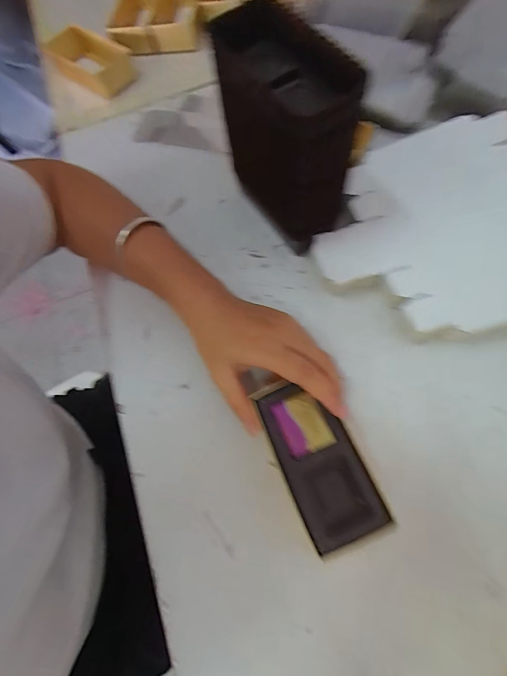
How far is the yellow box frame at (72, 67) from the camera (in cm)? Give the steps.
Opposite edges: (50, 39), (133, 83)
Real span ≈ 12.5 cm
Apparent span = sqrt((133 - 50)^2 + (83 - 39)^2) = 94 px
Focal length ≈ 340 px
Depth = focal length * real span / apparent span = 340 * 12.5 / 94 = 45.2 cm
